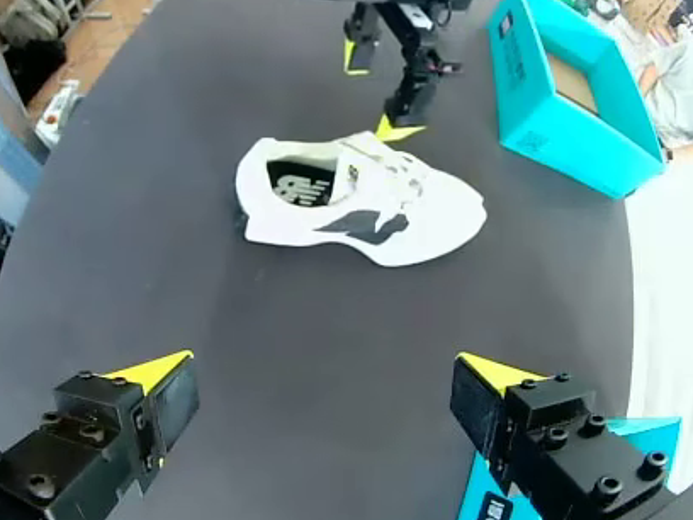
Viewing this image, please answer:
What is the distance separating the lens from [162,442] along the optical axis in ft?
0.260

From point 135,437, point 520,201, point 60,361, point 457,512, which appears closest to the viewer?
point 135,437

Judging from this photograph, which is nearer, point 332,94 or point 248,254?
point 248,254

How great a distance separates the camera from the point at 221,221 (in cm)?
39.1

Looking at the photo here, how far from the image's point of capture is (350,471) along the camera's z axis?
1.138ft

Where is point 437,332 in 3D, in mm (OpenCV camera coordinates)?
(108, 86, 409)

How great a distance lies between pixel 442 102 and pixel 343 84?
159 millimetres

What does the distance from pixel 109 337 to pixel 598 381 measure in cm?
67.9

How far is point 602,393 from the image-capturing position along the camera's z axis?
437 mm

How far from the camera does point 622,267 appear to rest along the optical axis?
512 mm

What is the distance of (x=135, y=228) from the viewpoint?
0.365 metres

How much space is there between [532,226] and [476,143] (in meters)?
0.152

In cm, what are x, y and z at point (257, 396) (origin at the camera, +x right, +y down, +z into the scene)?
(-9.2, 14.6, 35.0)

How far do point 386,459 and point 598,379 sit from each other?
364 millimetres

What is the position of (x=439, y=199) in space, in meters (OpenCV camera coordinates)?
(0.103, -0.065, 0.381)

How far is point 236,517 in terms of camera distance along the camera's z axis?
12.04 inches

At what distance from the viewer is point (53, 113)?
2.357 ft

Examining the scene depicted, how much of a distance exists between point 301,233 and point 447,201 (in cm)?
16.6

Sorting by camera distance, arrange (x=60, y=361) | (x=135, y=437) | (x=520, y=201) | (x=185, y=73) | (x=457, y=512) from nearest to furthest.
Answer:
1. (x=135, y=437)
2. (x=60, y=361)
3. (x=457, y=512)
4. (x=185, y=73)
5. (x=520, y=201)

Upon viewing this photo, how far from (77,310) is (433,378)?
0.422 metres

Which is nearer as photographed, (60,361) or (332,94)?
(60,361)

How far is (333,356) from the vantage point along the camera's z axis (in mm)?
379

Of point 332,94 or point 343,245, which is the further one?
point 332,94
